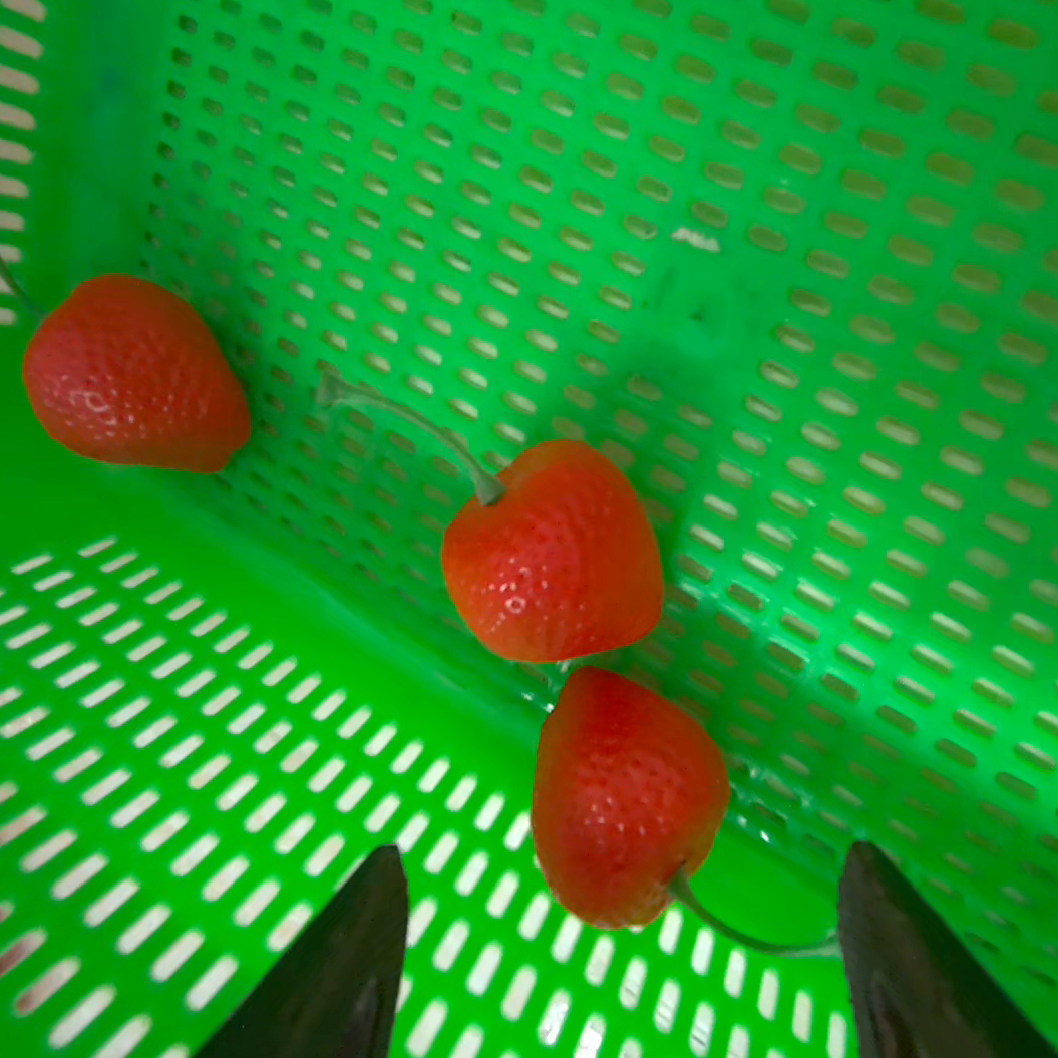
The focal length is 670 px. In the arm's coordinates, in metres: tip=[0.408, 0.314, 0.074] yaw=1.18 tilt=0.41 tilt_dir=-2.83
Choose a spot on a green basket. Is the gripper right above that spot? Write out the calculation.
Green basket: at (1029, 262)
Going straight down, the gripper lands at: (692, 695)
Error right in the picture ≈ 0.061 m
Error up in the picture ≈ 0.088 m
Picture right, in the arm's axes = (cos(yaw), sin(yaw)) = (cos(1.18), sin(1.18)) = (0.381, 0.925)
Picture up, in the arm's axes = (-sin(yaw), cos(yaw)) = (-0.925, 0.381)
Move = error right * picture right + error up * picture up = 0.061 * (0.381, 0.925) + 0.088 * (-0.925, 0.381) = (-0.058, 0.090) m
Goal = tip + move = (0.408, 0.314) + (-0.058, 0.090) = (0.350, 0.404) m
Length of the move = sqrt((-0.058)^2 + 0.090^2) = 0.107 m
Lined up (within 0.02 m)? 0.107 >= 0.02, so no
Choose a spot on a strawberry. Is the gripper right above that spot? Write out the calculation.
Strawberry: at (628, 784)
Going straight down, the gripper lands at: (692, 695)
Error right in the picture ≈ -0.011 m
Error up in the picture ≈ -0.013 m
Picture right, in the arm's axes = (cos(yaw), sin(yaw)) = (cos(1.18), sin(1.18)) = (0.381, 0.925)
Picture up, in the arm's axes = (-sin(yaw), cos(yaw)) = (-0.925, 0.381)
Move = error right * picture right + error up * picture up = -0.011 * (0.381, 0.925) + (-0.013) * (-0.925, 0.381) = (0.008, -0.015) m
Goal = tip + move = (0.408, 0.314) + (0.008, -0.015) = (0.416, 0.299) m
Length of the move = sqrt(0.008^2 + (-0.015)^2) = 0.017 m
Lined up (within 0.02 m)? 0.017 < 0.02, so yes
